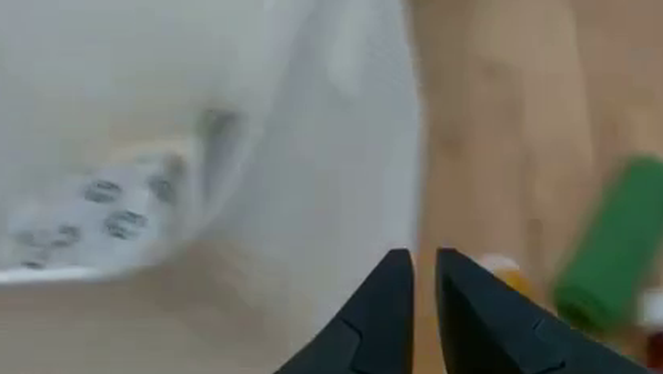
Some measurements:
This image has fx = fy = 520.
Need depth of the spot at pixel (430, 291) from the camera. [cm] No need to be exact. roughly 32 centimeters
How far away from the viewer does the spot at pixel (440, 170) sit (cm)? No need to be exact. roughly 38 centimeters
Along the viewing direction, how far away is the spot at pixel (593, 45) (cm)? No need to be exact. roughly 41 centimeters
How far does the spot at pixel (162, 104) sit from the spot at pixel (510, 216) (cm)? No need to be exact. roughly 30 centimeters
Now find how far the spot at pixel (547, 250) is from the spot at pixel (593, 45). [cm] No need to be exact. roughly 20 centimeters
Check if the spot at pixel (547, 250) is closer to camera than the spot at pixel (162, 104). yes
What distance is there between the spot at pixel (440, 170) and the spot at pixel (448, 27) (cm)? No need to be exact. roughly 18 centimeters
